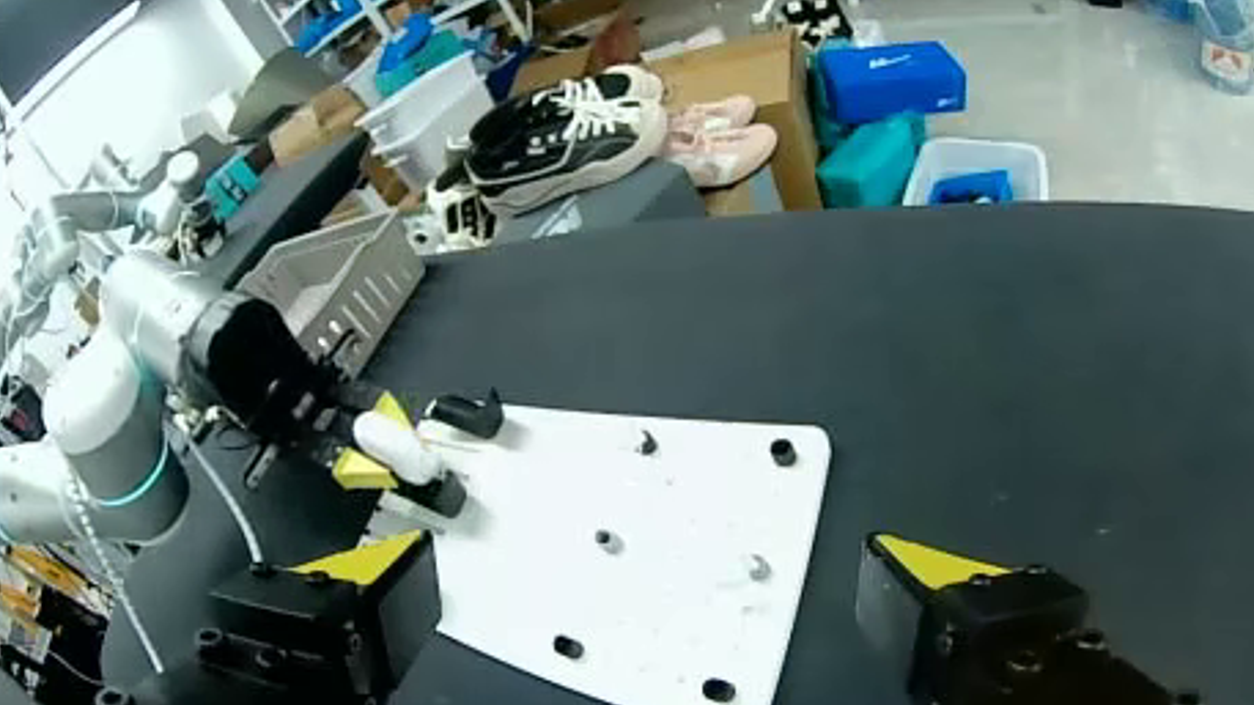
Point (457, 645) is 0.0 in above the table.
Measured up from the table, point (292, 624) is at 8.7 in.
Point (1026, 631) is 7.1 in above the table.
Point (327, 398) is 3.5 in above the table.
